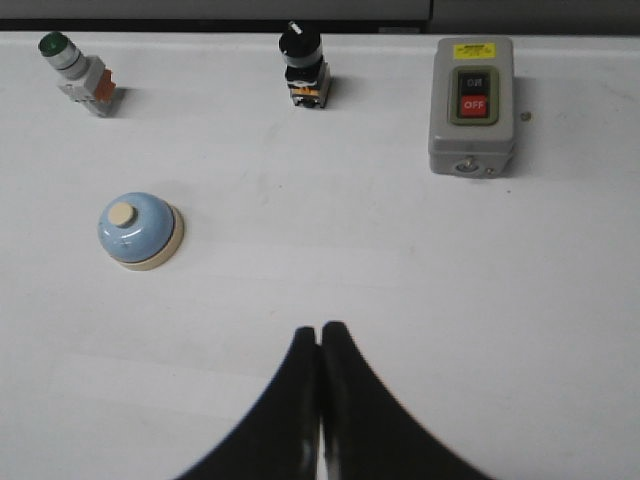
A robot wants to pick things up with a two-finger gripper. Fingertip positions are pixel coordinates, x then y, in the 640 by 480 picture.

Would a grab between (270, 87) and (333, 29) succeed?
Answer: Yes

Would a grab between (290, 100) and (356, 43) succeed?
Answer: No

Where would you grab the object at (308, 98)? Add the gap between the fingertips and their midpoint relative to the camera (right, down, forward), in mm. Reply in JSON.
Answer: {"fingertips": [[271, 63], [336, 58]], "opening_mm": 54, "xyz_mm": [-11, -139, 409]}

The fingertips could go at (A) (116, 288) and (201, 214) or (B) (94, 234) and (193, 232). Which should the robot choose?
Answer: B

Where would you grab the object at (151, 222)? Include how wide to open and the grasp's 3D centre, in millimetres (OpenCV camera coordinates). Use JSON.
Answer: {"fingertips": [[105, 269], [180, 197]], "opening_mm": 81, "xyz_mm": [-140, 3, 402]}

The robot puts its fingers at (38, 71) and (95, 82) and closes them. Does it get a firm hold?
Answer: Yes

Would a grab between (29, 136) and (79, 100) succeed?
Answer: No

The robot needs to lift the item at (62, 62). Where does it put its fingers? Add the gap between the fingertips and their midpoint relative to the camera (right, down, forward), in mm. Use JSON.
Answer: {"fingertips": [[50, 85], [98, 53]], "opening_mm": 50, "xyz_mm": [-214, -141, 438]}

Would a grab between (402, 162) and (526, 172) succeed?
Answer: No

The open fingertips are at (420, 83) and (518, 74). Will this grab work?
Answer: Yes

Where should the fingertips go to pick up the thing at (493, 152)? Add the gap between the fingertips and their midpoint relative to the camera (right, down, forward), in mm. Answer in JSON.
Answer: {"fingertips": [[416, 111], [521, 112]], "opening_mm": 80, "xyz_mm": [120, -92, 393]}

